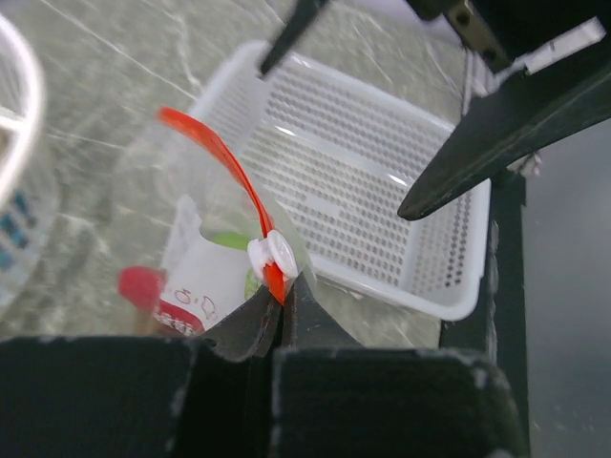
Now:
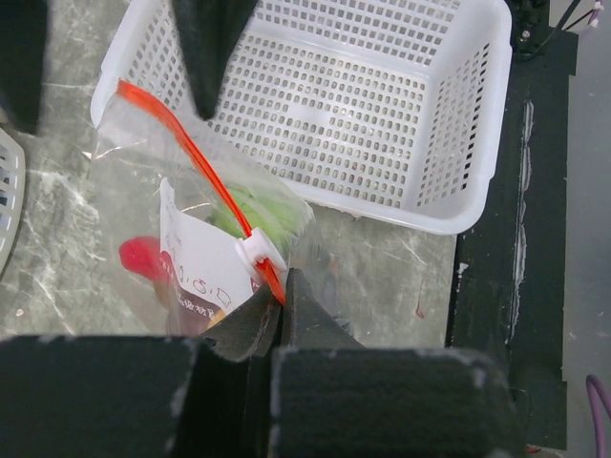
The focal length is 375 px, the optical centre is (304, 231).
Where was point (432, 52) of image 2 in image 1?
hidden
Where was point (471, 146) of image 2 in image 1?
[461, 249]
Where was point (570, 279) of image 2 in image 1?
[531, 373]
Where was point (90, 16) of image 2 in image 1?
[140, 92]
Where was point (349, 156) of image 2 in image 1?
[355, 246]
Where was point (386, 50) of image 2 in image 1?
[387, 164]
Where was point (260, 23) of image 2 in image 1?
[288, 125]
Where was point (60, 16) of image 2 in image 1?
[113, 86]
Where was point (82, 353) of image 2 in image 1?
on the gripper
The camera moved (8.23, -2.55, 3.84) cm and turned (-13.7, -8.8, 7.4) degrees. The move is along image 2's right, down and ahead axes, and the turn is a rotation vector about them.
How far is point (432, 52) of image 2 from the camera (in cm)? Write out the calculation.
Match in image 1: hidden, so can't triangulate
Depth by eye ≈ 43.7 cm
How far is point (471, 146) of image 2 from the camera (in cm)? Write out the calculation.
Match in image 1: (461, 249)
Lens distortion: small
Without the rotation = (461, 249) rotated by (13.7, 8.8, -7.4) degrees = (534, 129)
Shift in x = 534 - 471 = 63 px
Pixels from centre = 534 - 304 = 230 px
Depth = (focal length · move right - pixels from centre · move ahead) / shift = (375 · 8.23 - 230 · 3.84) / 63 = (3086.25 - 883.2) / 63 = 2203.05 / 63 = 35.0 cm
